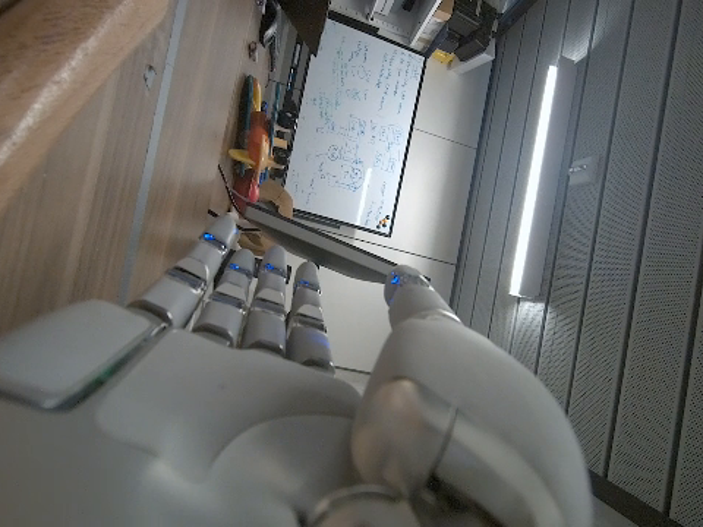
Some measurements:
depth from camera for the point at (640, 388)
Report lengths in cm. About 129.0 centimeters.
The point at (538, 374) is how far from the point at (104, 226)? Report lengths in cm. Roughly 194.3 centimeters in a straight line.
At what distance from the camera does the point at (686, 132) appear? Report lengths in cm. It's 130.5 centimeters away.
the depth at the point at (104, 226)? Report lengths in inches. It's about 8.4 inches away.
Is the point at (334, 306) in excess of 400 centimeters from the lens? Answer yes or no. No.
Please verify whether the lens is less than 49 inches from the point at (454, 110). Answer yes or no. No.
